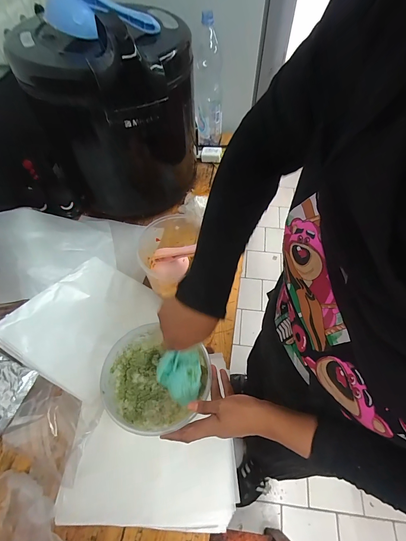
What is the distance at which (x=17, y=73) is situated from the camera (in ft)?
1.836

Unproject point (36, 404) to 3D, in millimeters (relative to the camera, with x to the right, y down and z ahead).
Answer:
(-299, 246, 495)

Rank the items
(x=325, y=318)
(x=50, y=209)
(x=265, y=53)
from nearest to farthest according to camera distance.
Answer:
(x=325, y=318), (x=50, y=209), (x=265, y=53)

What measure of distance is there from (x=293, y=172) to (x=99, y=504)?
1.870 feet

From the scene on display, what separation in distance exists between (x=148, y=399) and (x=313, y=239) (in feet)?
1.388

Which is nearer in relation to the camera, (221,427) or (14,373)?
(221,427)

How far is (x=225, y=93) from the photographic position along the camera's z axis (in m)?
0.919

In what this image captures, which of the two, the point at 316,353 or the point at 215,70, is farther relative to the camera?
the point at 215,70

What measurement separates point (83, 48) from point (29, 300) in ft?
1.648

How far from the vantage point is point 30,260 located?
2.059 feet

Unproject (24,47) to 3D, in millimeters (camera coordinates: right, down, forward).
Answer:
(-328, -408, 560)

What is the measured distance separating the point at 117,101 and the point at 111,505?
2.291 ft

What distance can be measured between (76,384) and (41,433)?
92 mm

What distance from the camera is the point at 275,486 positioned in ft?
3.141

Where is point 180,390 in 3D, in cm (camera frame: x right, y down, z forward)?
(-3.5, 19.6, 43.9)

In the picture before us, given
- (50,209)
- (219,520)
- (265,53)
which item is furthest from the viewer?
(265,53)

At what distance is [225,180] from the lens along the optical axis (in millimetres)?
388

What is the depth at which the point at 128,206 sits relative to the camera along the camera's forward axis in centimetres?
79.6

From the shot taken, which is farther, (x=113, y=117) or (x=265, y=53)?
(x=265, y=53)

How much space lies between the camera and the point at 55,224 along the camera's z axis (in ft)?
2.294

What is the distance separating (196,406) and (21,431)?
11.94 inches

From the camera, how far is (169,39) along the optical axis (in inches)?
24.87

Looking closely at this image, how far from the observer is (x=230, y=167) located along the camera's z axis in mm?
388
